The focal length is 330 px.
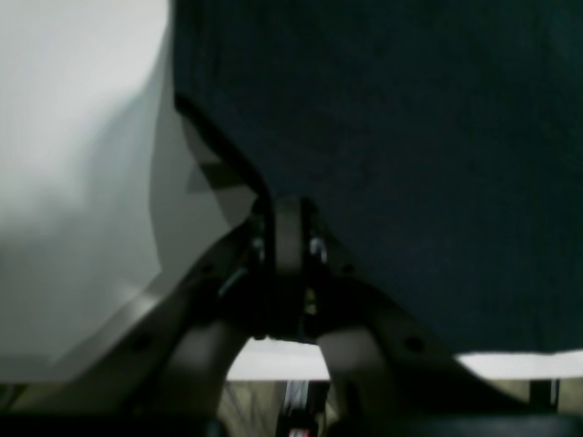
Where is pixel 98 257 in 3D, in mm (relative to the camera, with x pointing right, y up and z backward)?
(-88, -17, -146)

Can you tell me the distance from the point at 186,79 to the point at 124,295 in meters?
0.108

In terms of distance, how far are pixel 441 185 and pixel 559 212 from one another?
7.9 cm

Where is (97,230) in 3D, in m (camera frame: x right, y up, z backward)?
(-0.088, -0.006, -0.145)

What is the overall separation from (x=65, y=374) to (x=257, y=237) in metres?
0.121

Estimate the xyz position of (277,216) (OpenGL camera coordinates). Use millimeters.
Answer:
(-4, 0, -100)

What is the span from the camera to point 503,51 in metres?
0.210

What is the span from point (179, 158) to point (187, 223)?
3.2 centimetres

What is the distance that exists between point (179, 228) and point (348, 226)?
0.084 meters

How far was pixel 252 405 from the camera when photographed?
0.835m

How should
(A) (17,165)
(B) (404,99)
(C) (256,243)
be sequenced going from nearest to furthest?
(C) (256,243) < (A) (17,165) < (B) (404,99)

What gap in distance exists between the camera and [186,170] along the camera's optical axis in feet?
0.534

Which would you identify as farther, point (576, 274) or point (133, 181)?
point (576, 274)

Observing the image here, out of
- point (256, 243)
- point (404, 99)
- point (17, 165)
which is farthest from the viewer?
point (404, 99)

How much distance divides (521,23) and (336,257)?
0.228 metres

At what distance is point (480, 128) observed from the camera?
188 millimetres

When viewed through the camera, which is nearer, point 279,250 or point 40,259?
point 279,250

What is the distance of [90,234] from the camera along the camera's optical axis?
14.4 cm

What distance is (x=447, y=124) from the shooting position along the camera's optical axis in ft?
0.606

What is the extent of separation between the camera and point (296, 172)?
17.4 centimetres

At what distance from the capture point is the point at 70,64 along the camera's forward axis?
0.462ft

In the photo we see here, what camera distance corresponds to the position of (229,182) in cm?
17.0
